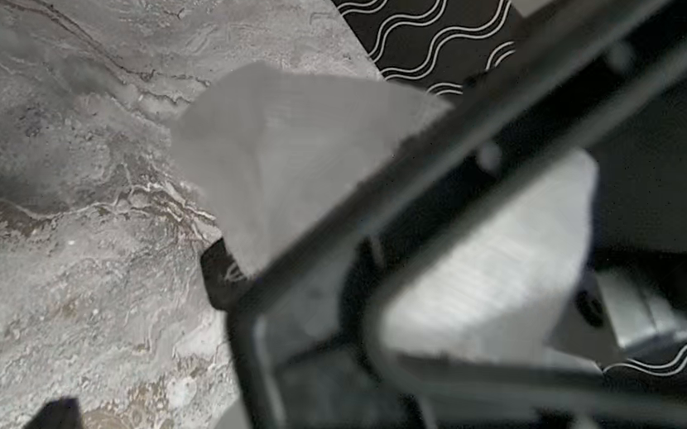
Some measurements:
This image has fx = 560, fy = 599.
The segment joining the surface at (79, 394) and the surface at (157, 140) has a length of 5.1 in.
In the depth comparison of the surface at (79, 394) and the surface at (418, 21), the closer one is the surface at (79, 394).
Between the surface at (110, 216) and the surface at (16, 198), the one more in the foreground is the surface at (16, 198).
From the viewpoint, the surface at (347, 1) is farther than the surface at (136, 47) by approximately 10.8 in.
The actual distance between the surface at (16, 198) and the surface at (418, 21) is close to 17.4 in.
The surface at (157, 140) is at a depth of 11.7 in.
The distance from the surface at (110, 216) to the surface at (136, 47) is 4.2 in.
